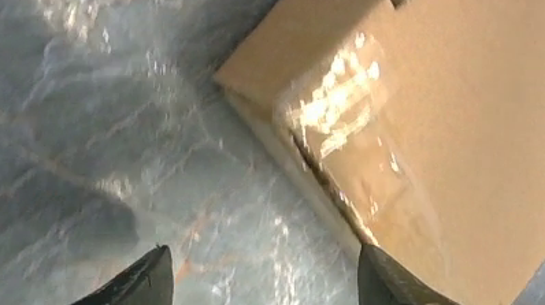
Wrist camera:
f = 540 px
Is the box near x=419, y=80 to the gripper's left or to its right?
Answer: It's right for the box near x=419, y=80.
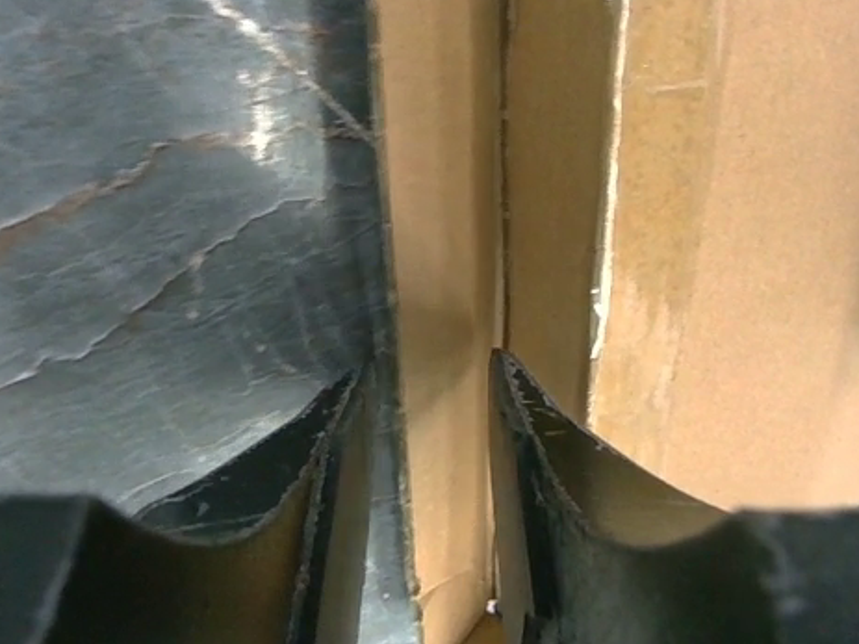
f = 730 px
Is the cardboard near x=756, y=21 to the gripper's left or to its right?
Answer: It's right for the cardboard near x=756, y=21.
